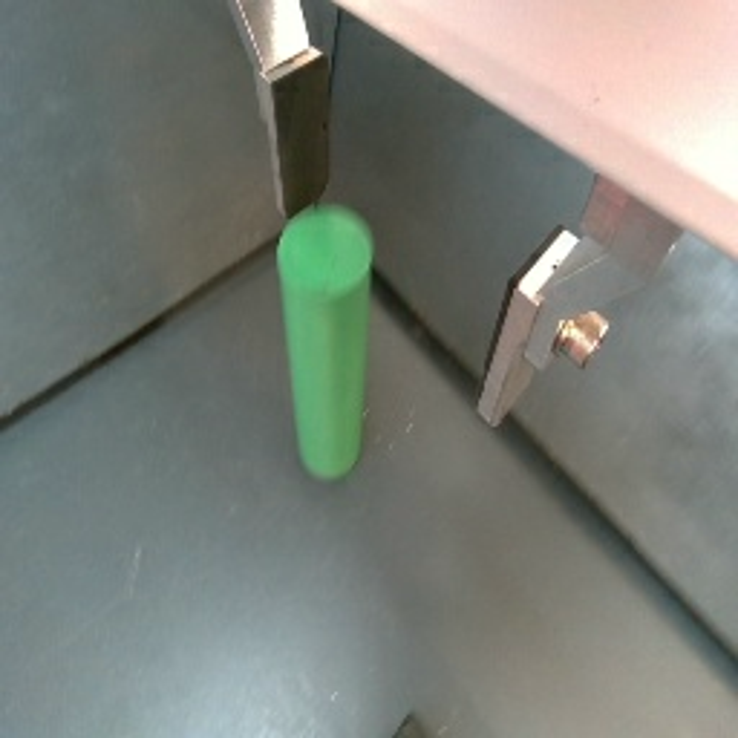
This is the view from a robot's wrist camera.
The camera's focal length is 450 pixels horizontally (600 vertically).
* **the surface at [503, 528] camera range:** 0.219 m.
* **depth order the surface at [456, 592] vs the surface at [425, 272] - farther:** The surface at [425, 272].
* **the surface at [229, 151] distance to camera:** 0.275 m.
* **camera range to the surface at [76, 442]:** 0.230 m.
